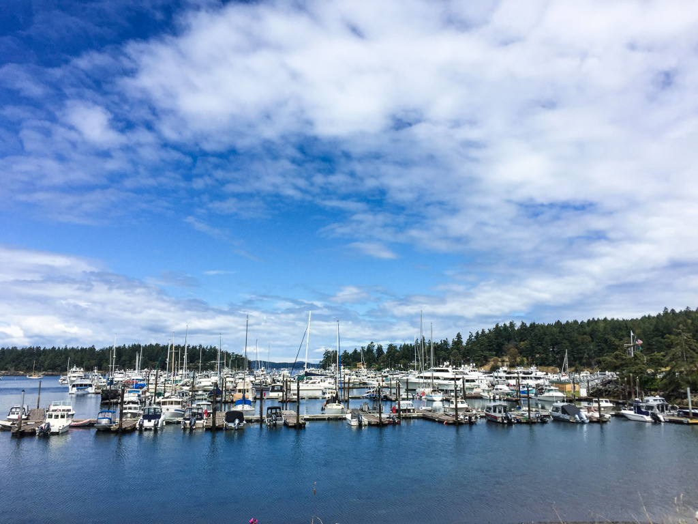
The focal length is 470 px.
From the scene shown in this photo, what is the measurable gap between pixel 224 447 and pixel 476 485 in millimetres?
29004

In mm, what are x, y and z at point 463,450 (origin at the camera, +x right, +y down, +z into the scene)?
(12990, 21316, 52781)

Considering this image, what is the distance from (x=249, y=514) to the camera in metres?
32.8

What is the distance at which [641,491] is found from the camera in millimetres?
36719

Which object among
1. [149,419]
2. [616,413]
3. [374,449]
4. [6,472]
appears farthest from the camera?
[616,413]

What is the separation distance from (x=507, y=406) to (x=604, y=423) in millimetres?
13713

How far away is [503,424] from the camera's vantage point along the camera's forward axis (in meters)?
69.2

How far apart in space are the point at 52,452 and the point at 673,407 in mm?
87636

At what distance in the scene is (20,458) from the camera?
47656mm

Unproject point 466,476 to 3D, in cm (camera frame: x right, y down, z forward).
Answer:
(1056, 1925, 4191)

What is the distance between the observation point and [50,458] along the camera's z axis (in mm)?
48000

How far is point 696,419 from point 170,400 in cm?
7800

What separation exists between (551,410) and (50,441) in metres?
73.8

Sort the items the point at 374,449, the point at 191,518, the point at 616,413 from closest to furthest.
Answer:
the point at 191,518
the point at 374,449
the point at 616,413

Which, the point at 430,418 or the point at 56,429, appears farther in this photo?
the point at 430,418

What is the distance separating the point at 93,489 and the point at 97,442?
20416 millimetres

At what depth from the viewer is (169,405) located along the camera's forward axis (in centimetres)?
7200

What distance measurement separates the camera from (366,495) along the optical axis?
36562mm

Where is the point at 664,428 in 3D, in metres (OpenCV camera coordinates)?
(42.73, 22.59, 63.25)

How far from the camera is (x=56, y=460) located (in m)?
47.1

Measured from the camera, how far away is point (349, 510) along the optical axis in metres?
33.4

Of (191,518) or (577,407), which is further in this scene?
(577,407)

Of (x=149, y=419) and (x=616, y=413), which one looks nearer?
(x=149, y=419)
